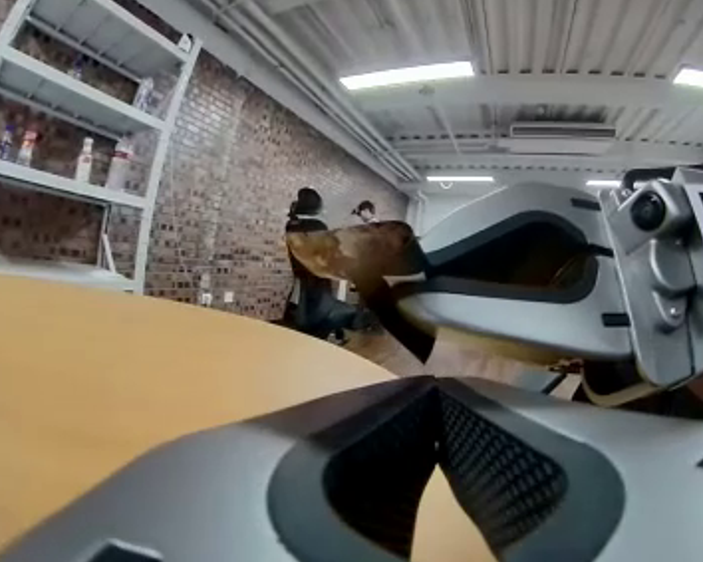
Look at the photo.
Tell me the distance between the point at (213, 275) and the point at (306, 251). Give it in centimetres. No need to be exact. Just the number. -> 278
Tell me the distance between the point at (197, 294) and the point at (626, 28). Give it in centimetres. No need to be exact. Just the number. -> 433
Tell me the distance between the point at (497, 227) and the point at (427, 191). Give it in centimetres. No need to be exact. Just the number. -> 546
distance from camera to the point at (306, 251)? Give it in centimetres. No need to be exact. Just the number. -> 11
